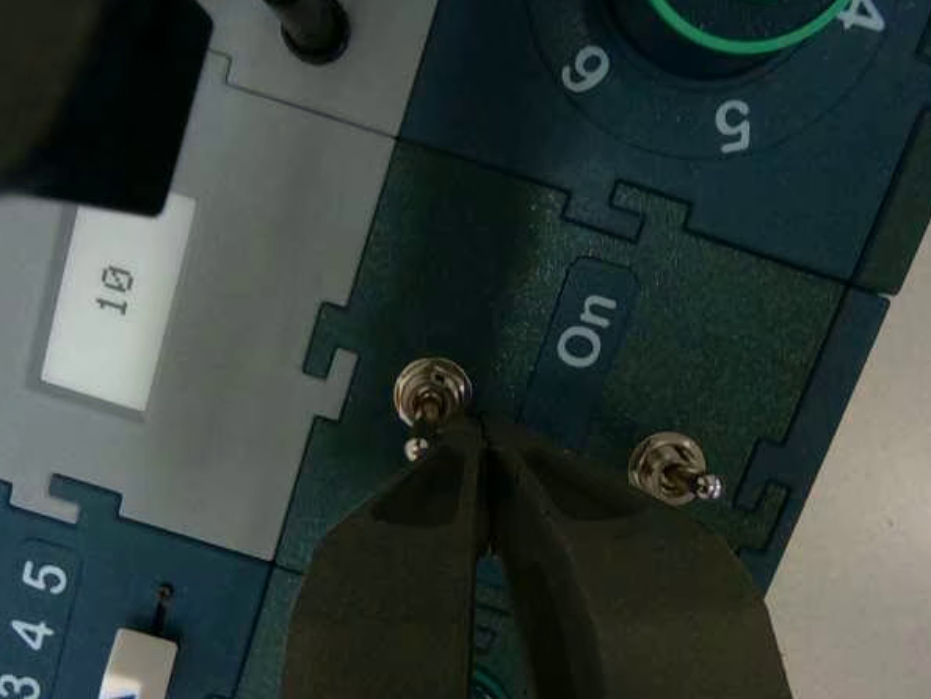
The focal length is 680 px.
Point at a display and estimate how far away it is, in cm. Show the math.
Position in the image: (116, 304)
Edge pixels: (60, 280), (172, 307)
Span in the image = √((172 − 60)² + (307 − 280)²) = 115 px
Actual span ≈ 2.5 cm
Distance from the camera = focal length × actual span ÷ span in the image = 680 × 2.5 ÷ 115 = 14.8 cm
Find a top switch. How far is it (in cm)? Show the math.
Position in the image: (430, 394)
Edge pixels: (401, 420), (459, 366)
Span in the image = √((459 − 401)² + (420 − 366)²) = 79 px
Actual span ≈ 1.7 cm
Distance from the camera = focal length × actual span ÷ span in the image = 680 × 1.7 ÷ 79 = 14.6 cm
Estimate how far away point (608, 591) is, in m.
0.073
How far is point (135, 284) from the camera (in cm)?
14.6
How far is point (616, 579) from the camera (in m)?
0.074
